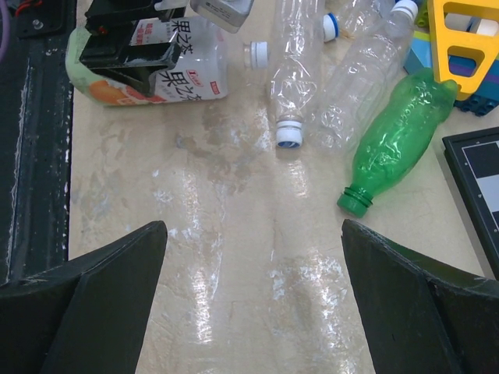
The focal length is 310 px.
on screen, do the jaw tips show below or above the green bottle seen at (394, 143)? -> Below.
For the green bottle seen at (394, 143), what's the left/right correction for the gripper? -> 13.3 centimetres to the right.
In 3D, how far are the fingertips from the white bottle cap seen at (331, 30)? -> 33.2 centimetres.
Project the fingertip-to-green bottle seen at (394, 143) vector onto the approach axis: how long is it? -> 14.0 centimetres.
